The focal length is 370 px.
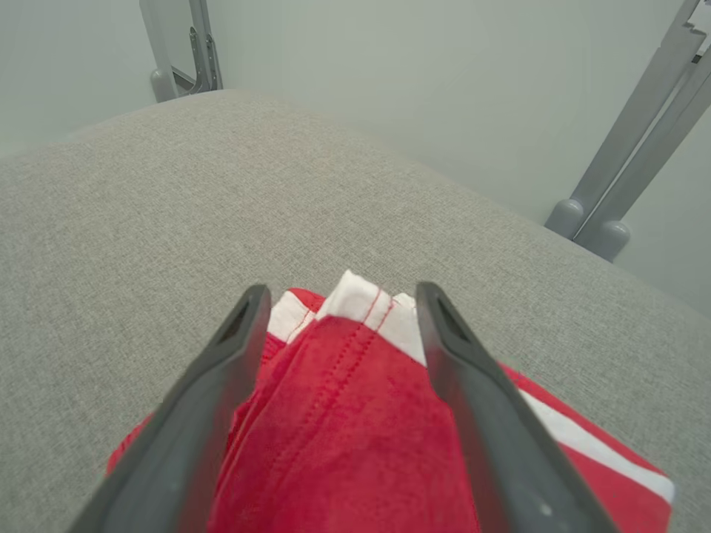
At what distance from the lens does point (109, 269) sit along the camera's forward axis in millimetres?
221

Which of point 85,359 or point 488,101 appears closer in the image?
point 85,359

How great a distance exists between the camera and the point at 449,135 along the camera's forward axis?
0.633 m

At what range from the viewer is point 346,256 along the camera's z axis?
9.58 inches

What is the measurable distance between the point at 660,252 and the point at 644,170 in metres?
0.115

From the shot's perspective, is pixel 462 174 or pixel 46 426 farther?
pixel 462 174

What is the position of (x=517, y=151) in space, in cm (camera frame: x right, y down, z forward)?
(24.4, -17.4, 56.8)

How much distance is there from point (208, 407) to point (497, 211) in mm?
296

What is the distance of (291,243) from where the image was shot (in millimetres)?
247

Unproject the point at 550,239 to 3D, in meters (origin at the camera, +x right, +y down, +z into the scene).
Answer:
(0.154, -0.021, 0.300)

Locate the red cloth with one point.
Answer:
[336,415]

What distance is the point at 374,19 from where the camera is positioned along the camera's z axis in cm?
61.7

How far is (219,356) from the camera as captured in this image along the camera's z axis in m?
0.077

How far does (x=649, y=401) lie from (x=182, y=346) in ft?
0.813

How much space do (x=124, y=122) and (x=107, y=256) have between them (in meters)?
0.220

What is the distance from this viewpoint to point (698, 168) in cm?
43.4

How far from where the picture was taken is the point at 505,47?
50.7 cm

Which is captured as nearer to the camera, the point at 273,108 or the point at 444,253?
the point at 444,253
